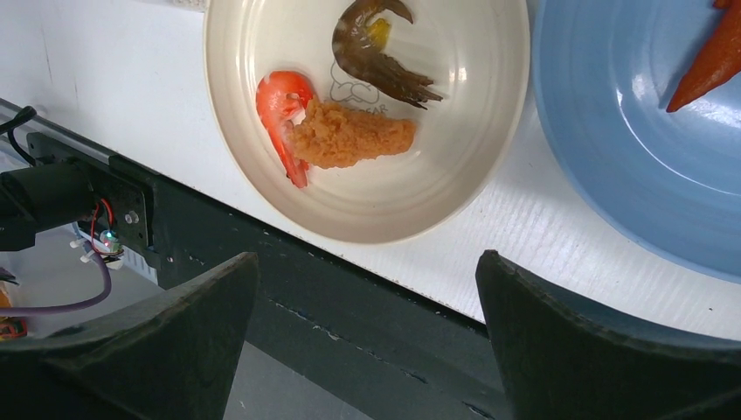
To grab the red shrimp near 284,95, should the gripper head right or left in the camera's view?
left

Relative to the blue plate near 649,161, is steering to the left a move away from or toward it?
away from

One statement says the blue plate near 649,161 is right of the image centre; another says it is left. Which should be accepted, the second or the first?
the first

